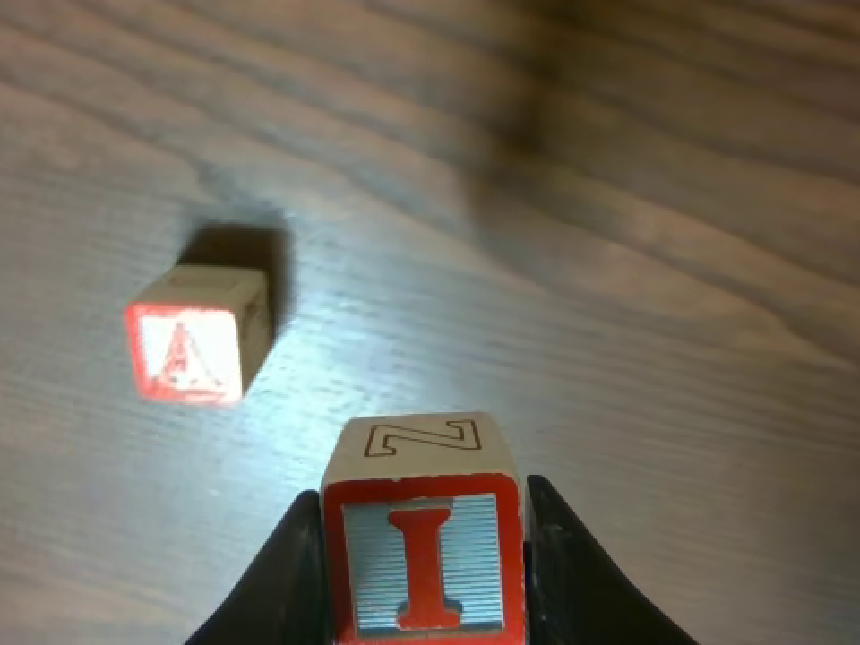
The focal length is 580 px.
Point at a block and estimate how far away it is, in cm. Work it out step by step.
Position in the image: (192, 350)
Edge pixels: (126, 334), (271, 334)
Apparent size = 271 − 126 = 145 px
Physical size ≈ 4.0 cm
Distance from the camera = focal length × physical size / apparent size = 580 × 4.0 / 145 = 16.0 cm
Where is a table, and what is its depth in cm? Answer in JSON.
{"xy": [739, 269], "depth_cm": 16.8}
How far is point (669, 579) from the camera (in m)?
0.22
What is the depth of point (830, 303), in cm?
17.1
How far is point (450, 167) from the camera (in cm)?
16.1
